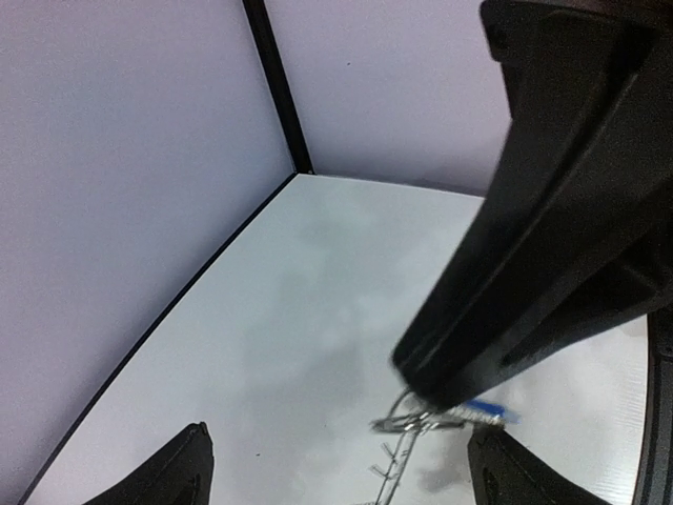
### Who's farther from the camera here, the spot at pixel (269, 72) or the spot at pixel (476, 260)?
the spot at pixel (269, 72)

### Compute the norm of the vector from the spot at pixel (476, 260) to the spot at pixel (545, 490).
roughly 51 millimetres

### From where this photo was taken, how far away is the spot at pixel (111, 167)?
roughly 462 millimetres

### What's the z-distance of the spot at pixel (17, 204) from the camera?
roughly 347 millimetres

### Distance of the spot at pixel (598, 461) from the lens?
roughly 262 millimetres

